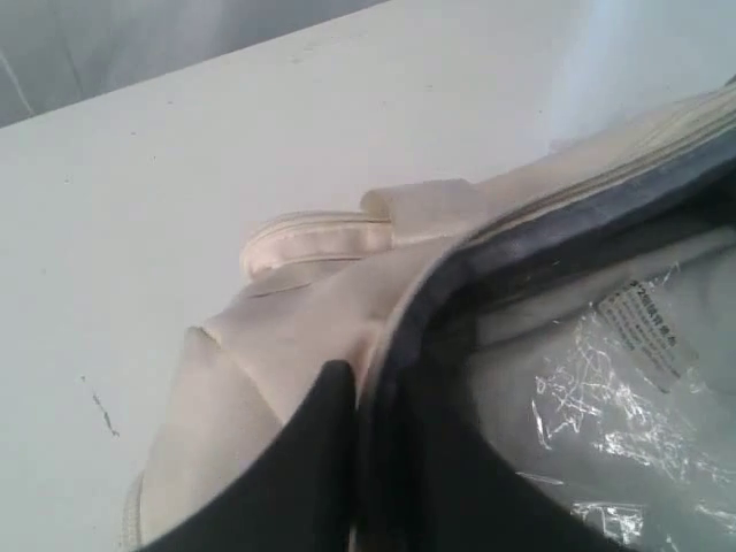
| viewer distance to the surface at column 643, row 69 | 53 cm |
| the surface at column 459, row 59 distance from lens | 53 cm |
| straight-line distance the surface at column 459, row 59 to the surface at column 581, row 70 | 11 cm |
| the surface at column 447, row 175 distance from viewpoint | 43 cm |
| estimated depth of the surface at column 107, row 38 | 50 cm |
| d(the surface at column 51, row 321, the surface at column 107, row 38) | 29 cm |
